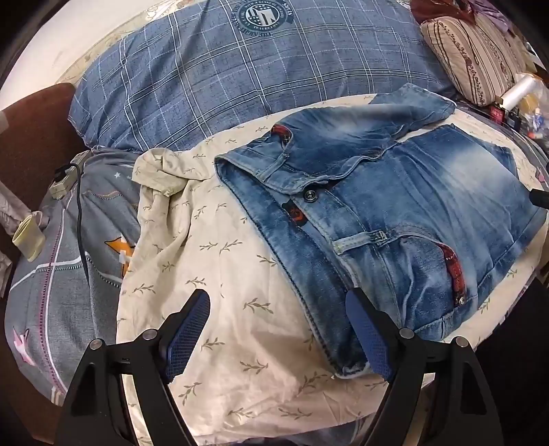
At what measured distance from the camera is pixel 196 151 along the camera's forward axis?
0.414 metres

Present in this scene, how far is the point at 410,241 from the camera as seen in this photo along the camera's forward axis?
0.608 ft

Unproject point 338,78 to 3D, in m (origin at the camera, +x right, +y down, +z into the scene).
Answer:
(0.152, -0.370, 0.406)

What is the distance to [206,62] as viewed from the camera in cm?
35.4

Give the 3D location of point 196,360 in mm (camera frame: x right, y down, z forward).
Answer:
(-79, 130, 174)

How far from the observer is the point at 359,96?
16.77 inches

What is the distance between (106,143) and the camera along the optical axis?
1.256 ft

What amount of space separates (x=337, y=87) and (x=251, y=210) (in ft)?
1.298

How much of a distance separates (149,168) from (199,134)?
0.137 metres

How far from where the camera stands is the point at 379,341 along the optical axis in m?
0.071

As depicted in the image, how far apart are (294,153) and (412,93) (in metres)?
0.414

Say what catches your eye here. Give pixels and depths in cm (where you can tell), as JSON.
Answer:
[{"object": "grey star-print quilt", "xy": [62, 257]}, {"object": "big blue plaid pillow", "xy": [240, 75], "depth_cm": 38.3}, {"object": "cream leaf-print sheet", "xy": [240, 292]}]

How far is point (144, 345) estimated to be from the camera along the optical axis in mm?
64

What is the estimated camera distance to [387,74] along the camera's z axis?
0.400 metres

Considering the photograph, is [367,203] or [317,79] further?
[317,79]

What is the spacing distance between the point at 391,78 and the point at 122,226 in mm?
727

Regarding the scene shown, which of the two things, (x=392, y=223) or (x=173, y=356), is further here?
(x=392, y=223)

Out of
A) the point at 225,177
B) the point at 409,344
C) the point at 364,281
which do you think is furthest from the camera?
the point at 225,177
